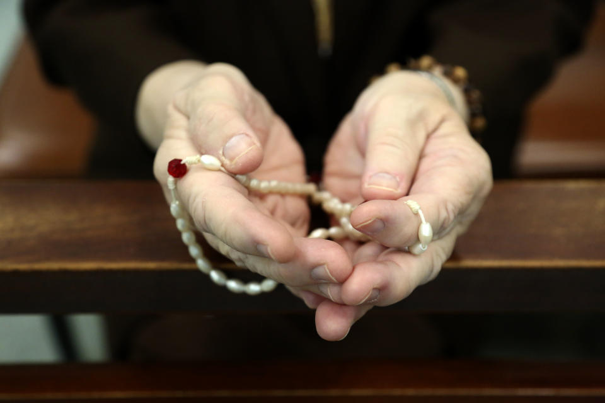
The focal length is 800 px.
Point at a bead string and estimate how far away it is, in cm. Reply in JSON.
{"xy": [271, 188], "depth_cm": 47.6}
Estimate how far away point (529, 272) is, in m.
0.467
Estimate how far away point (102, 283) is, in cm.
46.7
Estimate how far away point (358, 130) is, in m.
0.519
